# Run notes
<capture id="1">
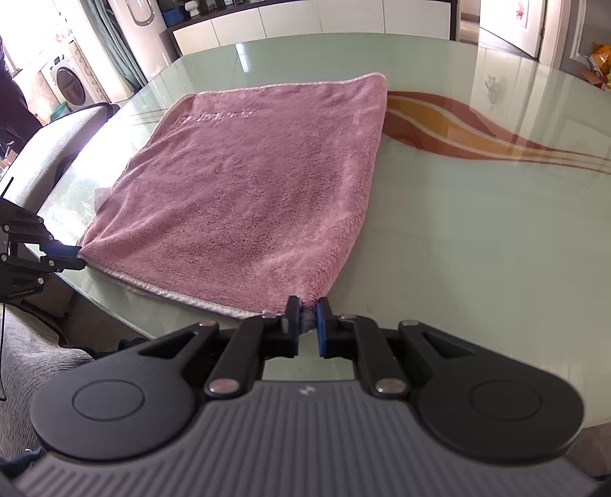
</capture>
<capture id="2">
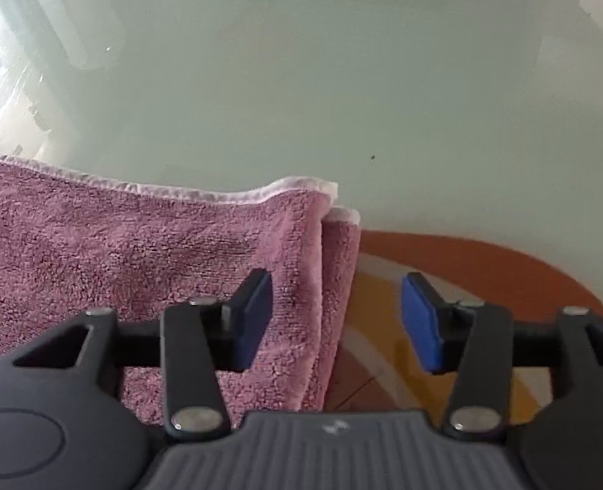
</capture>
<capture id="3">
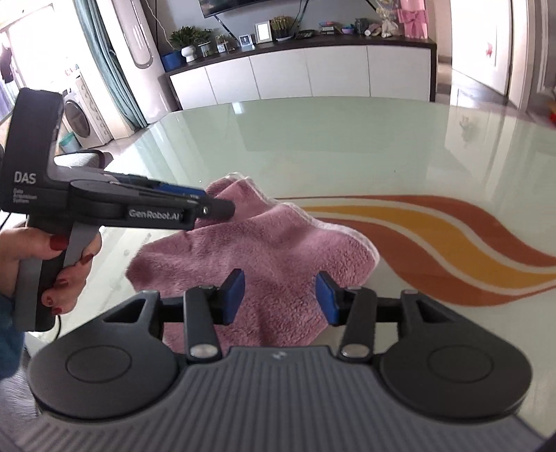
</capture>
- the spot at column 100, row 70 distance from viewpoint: 167 cm
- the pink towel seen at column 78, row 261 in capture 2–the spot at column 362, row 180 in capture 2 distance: 15 cm
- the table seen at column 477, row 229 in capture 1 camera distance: 22 cm
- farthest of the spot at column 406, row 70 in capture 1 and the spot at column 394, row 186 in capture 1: the spot at column 406, row 70 in capture 1
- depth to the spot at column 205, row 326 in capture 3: 7 cm
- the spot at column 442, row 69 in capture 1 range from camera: 39 cm
